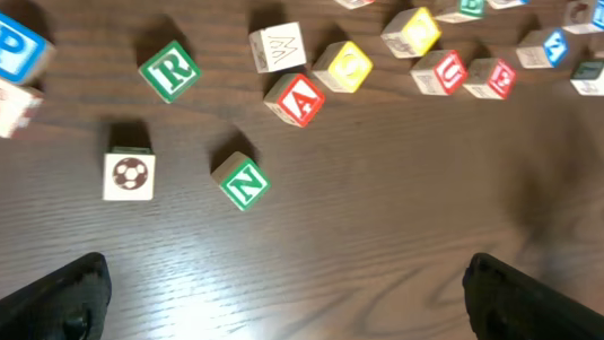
As seen from the camera, a string stretched from the gripper to the blue-lettered cube seen at <6, 48> would run in which direction, left or right?
A) right B) left
B

From the camera's spot, on which side of the red-lettered cube seen at <295, 98> should I tell someone to look for the green-lettered cube seen at <169, 71>, left or right?
A) right B) left
B

Which image direction, right or left, takes a centred tool toward the green-lettered cube seen at <169, 71>?
A) right B) left
B

Would a gripper starting at the right edge of the image have less or more risk of hitting the blue-lettered cube seen at <6, 48> than one at the left edge?
A) less B) more
A

Would a rightward sideways sweep of the gripper, in the camera's view, be the direction that could clip the yellow cube seen at <342, 67>?
A) no B) yes
B

